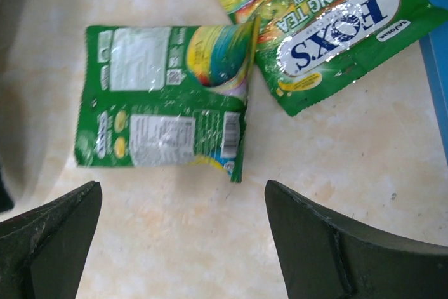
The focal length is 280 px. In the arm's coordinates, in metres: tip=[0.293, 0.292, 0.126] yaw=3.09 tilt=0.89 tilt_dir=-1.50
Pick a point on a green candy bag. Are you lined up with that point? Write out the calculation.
Green candy bag: at (163, 108)
Spot straight below the gripper: (203, 171)
Gap right in the image ~ -0.030 m
Gap up in the image ~ 0.055 m
Image right, in the arm's axes = (cos(yaw), sin(yaw)) = (cos(3.09), sin(3.09)) = (-0.999, 0.052)
Image up, in the arm's axes = (-sin(yaw), cos(yaw)) = (-0.052, -0.999)
Move = gap right * image right + gap up * image up = -0.030 * (-0.999, 0.052) + 0.055 * (-0.052, -0.999) = (0.027, -0.057) m
Target = tip + move = (0.293, 0.292) + (0.027, -0.057) = (0.320, 0.235) m
Distance to move = sqrt(0.027**2 + (-0.057)**2) = 0.063 m
Lined up (within 0.02 m)? 0.063 >= 0.02, so no
